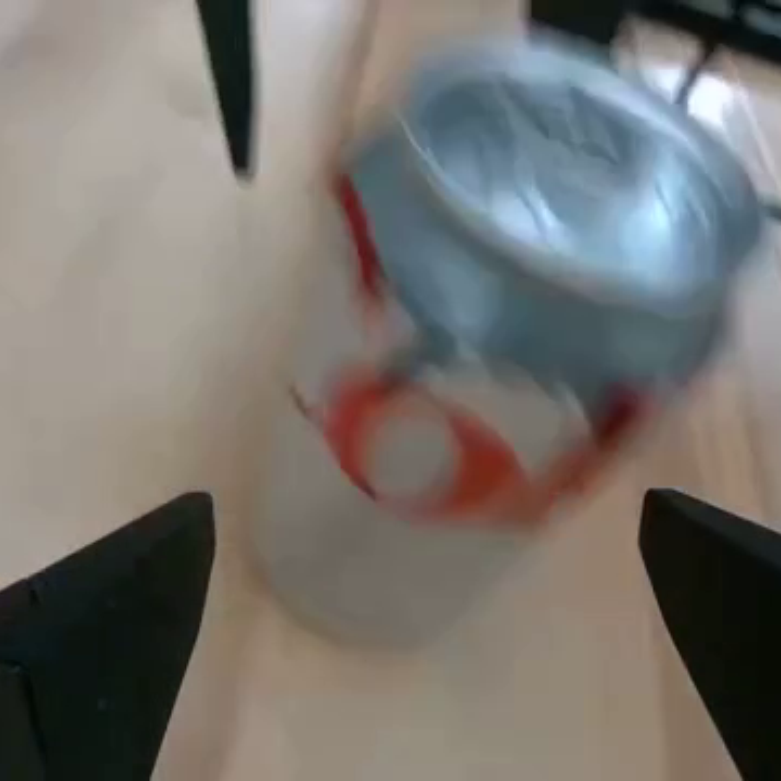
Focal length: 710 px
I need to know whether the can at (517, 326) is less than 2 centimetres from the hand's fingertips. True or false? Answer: false
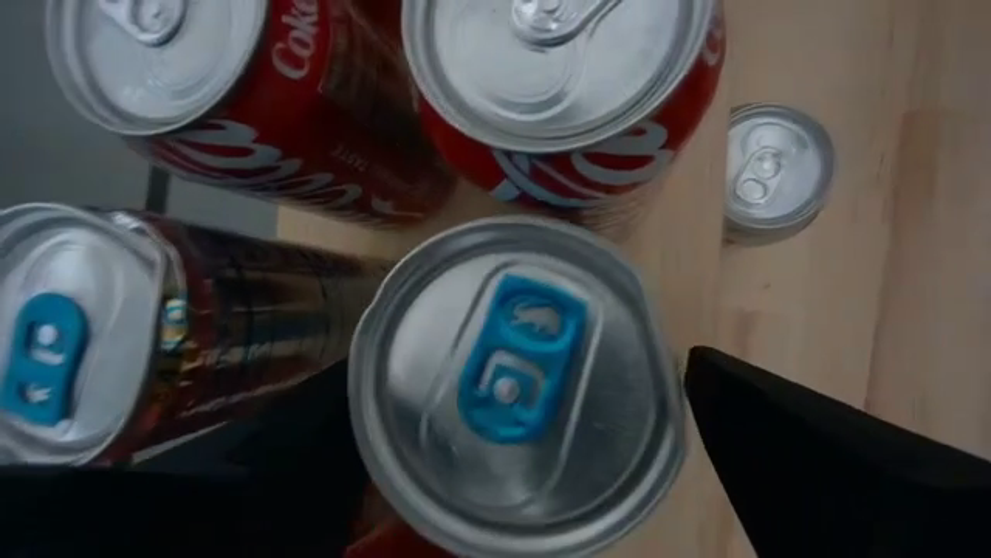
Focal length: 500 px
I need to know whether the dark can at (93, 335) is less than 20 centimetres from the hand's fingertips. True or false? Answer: true
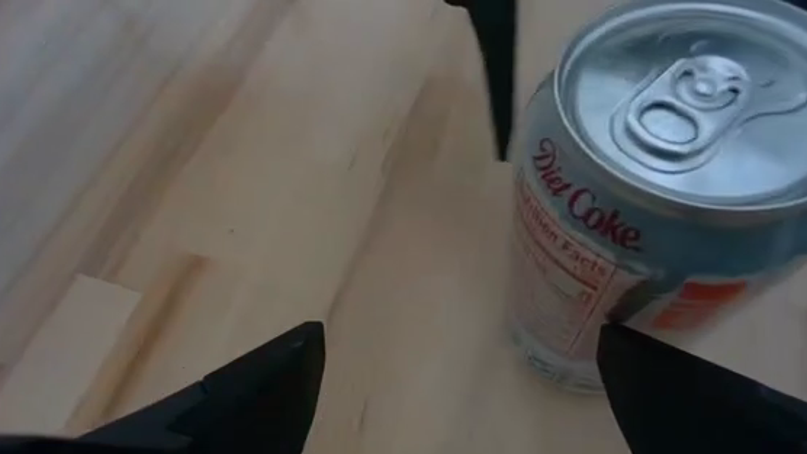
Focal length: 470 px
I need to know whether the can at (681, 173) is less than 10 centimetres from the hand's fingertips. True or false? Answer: true
